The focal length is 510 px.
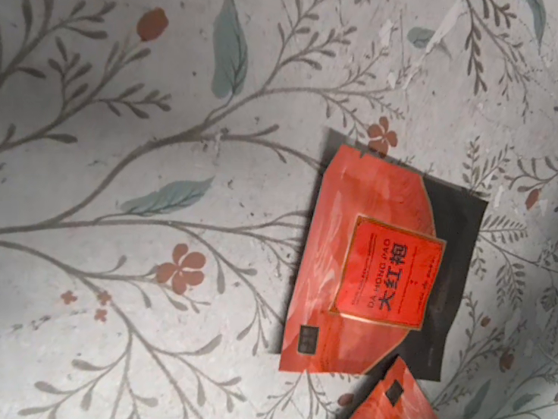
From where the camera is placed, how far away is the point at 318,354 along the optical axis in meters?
0.188

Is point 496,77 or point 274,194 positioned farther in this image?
point 496,77

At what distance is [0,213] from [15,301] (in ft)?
0.075

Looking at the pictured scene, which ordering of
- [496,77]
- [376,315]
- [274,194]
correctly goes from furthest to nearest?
1. [496,77]
2. [376,315]
3. [274,194]

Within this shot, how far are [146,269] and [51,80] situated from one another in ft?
0.180

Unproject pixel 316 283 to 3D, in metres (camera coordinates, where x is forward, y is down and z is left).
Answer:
(0.185, 0.026, -0.014)

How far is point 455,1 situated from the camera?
0.664 feet

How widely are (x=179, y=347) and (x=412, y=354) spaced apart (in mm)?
106

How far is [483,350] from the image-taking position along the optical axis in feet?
0.816

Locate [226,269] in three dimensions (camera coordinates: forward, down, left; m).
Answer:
(0.169, 0.019, 0.017)

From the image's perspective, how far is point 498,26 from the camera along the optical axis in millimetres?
217

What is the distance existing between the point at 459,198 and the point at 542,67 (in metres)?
0.072

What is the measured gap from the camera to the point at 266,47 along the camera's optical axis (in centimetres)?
16.5

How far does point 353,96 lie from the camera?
18.5 centimetres

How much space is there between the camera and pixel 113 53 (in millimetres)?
143

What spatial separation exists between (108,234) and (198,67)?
0.053 metres

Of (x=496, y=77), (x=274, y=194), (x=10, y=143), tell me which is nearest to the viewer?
(x=10, y=143)

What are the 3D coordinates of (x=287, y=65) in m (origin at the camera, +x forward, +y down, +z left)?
(0.170, -0.043, -0.003)

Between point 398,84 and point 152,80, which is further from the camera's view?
point 398,84

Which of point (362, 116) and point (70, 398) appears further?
point (362, 116)

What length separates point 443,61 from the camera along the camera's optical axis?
204 mm

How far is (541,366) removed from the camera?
277 millimetres

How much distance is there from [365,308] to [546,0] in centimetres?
15.0
